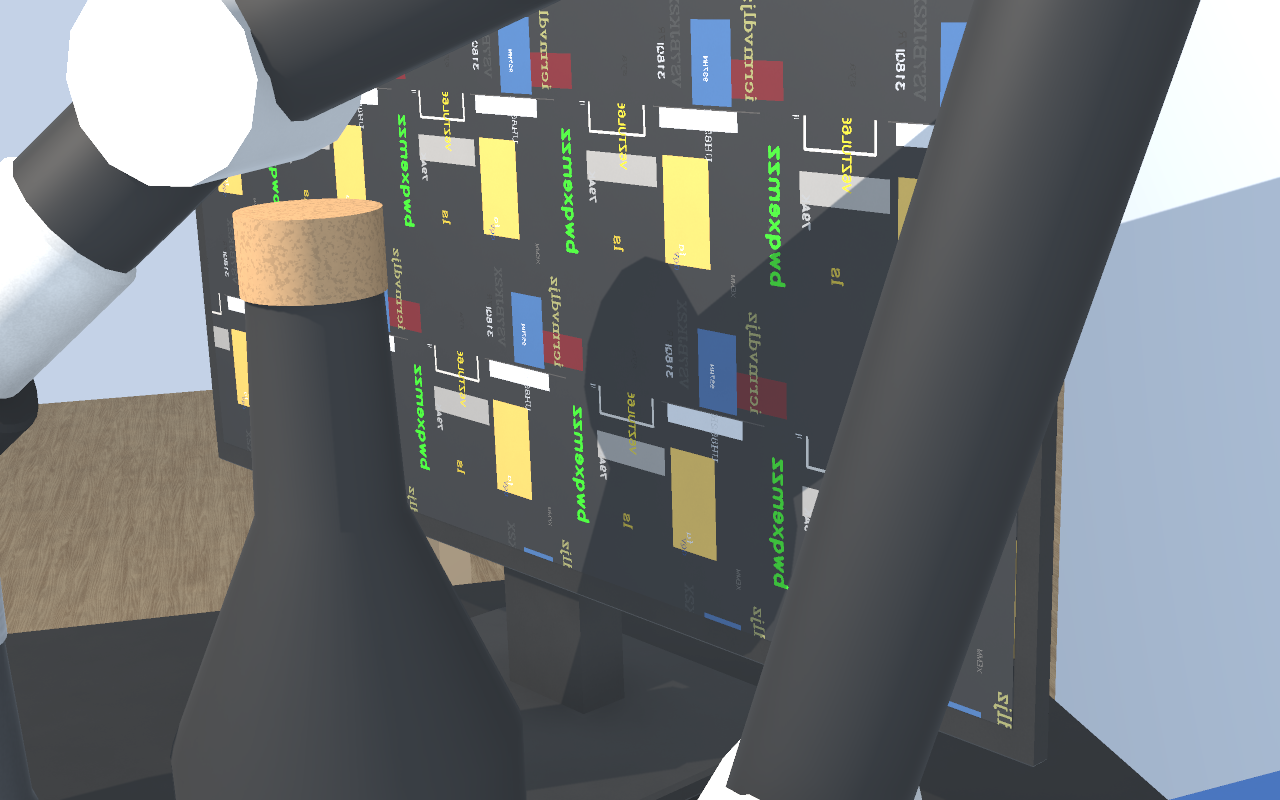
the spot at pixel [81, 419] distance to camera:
4382 mm
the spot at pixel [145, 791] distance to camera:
771 mm
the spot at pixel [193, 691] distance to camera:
375 mm
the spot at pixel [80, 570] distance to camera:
3292 mm
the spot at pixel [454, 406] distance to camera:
824 mm
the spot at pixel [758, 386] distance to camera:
670 mm
